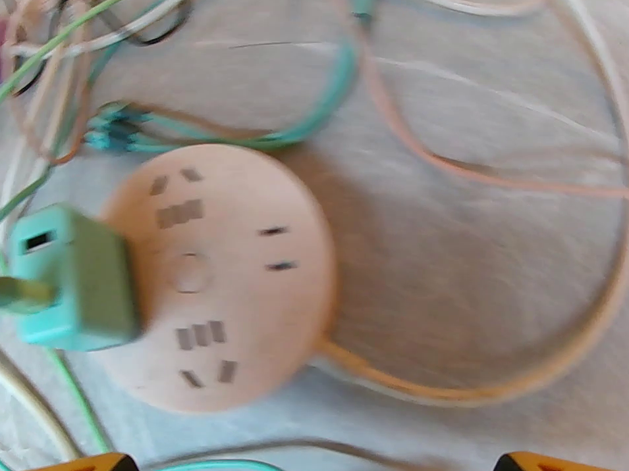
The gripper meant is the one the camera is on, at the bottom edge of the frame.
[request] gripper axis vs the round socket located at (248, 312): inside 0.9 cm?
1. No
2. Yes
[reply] 1
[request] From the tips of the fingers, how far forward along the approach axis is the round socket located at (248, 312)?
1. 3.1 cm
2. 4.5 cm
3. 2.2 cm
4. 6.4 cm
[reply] 4
